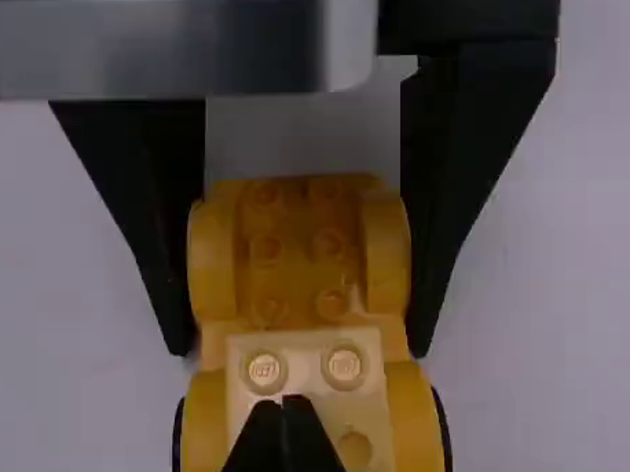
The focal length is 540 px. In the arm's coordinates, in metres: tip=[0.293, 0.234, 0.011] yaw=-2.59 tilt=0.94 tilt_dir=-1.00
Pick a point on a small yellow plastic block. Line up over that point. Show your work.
Small yellow plastic block: pixel (299, 262)
Going straight down, the gripper lands at: (290, 457)
Gap right in the image ≈ 0.002 m
Gap up in the image ≈ 0.042 m
Image right, in the arm's axes = (cos(yaw), sin(yaw)) = (cos(-2.59), sin(-2.59)) = (-0.852, -0.524)
Image up, in the arm's axes = (-sin(yaw), cos(yaw)) = (0.524, -0.852)
Move = gap right × image right + gap up × image up = 0.002 × (-0.852, -0.524) + 0.042 × (0.524, -0.852) = (0.020, -0.037) m
Target = tip + move = (0.293, 0.234) + (0.020, -0.037) = (0.313, 0.197) m
Distance to move = √(0.020² + (-0.037)²) = 0.042 m
Lined up before the move (within 0.02 m)? 0.042 ≥ 0.02, so no
